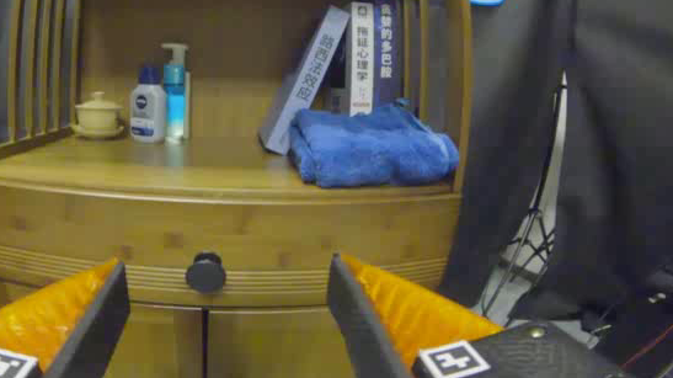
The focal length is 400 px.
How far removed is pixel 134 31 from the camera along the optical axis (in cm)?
59.7

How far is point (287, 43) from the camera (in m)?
0.682

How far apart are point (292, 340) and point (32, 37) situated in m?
0.566

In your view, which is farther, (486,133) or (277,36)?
(486,133)

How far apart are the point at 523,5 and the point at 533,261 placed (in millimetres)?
917

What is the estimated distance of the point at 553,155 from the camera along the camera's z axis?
111.8 cm

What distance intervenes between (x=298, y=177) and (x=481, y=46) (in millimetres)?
683

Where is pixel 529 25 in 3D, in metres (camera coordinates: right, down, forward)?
(0.541, -0.444, 0.899)

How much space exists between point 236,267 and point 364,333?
297mm

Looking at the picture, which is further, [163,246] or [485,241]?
[485,241]

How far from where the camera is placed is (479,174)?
1005 millimetres

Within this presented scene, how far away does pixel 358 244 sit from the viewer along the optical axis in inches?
16.39

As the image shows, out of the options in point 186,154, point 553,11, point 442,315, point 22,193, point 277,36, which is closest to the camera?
point 442,315

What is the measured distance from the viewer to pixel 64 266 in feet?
1.123

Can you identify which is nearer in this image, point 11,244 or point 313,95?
point 11,244

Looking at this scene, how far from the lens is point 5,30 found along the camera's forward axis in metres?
0.536

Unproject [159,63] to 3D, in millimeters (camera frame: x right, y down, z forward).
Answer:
(-310, -252, 630)

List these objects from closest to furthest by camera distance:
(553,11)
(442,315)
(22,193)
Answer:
(442,315) → (22,193) → (553,11)

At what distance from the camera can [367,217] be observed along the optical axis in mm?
409

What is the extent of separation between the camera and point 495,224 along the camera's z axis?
3.611 feet

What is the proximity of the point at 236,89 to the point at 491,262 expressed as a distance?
3.093ft

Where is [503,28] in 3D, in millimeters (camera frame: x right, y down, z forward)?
(445, -419, 880)

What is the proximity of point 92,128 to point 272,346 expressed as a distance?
463 millimetres
